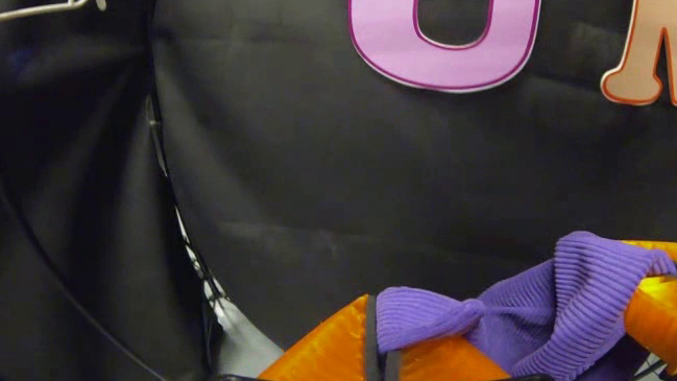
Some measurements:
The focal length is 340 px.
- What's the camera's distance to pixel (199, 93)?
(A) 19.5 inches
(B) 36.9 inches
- A
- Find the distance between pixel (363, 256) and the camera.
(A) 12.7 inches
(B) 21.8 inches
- B
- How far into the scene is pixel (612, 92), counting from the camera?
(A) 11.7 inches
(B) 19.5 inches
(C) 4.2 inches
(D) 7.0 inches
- A
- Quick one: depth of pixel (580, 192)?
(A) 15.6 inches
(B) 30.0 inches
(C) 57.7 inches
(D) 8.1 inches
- A
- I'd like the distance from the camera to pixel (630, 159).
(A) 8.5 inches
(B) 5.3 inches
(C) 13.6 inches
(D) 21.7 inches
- C
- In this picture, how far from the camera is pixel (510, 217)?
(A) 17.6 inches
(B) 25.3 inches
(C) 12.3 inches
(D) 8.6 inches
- A
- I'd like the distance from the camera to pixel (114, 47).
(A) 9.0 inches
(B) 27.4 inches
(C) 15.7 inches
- C
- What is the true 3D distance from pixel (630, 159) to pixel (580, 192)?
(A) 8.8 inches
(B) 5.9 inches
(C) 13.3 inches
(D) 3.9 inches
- D
